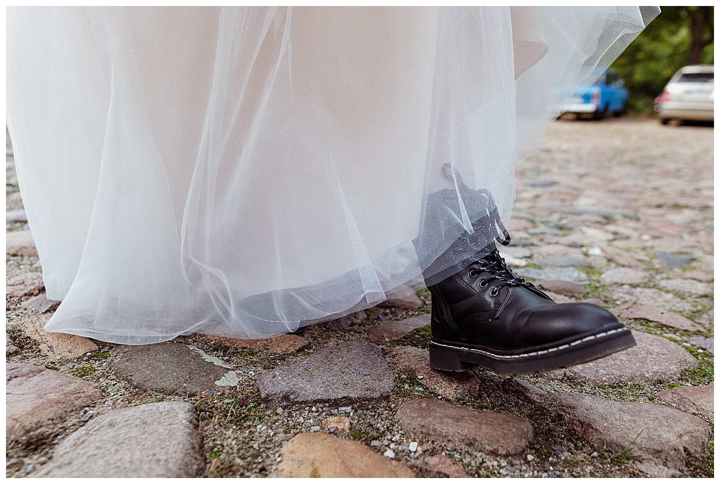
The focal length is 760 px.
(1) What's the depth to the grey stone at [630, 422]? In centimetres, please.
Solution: 96.1
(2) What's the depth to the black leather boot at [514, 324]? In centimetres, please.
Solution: 94.7
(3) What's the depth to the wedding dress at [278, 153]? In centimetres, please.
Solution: 102.6
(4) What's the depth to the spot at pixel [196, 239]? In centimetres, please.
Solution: 105.6
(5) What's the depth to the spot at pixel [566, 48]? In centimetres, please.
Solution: 114.2
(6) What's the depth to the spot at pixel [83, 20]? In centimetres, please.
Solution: 99.0
